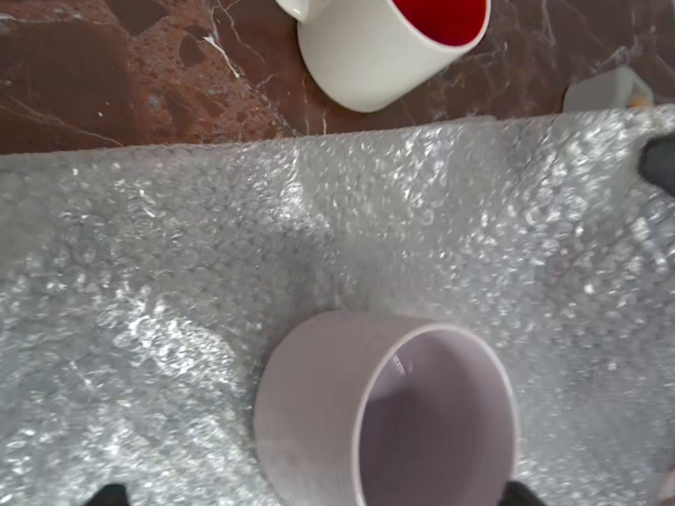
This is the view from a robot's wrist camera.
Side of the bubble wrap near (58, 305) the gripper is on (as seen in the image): right
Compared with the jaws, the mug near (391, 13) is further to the right in the image.
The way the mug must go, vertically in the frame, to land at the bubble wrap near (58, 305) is down.
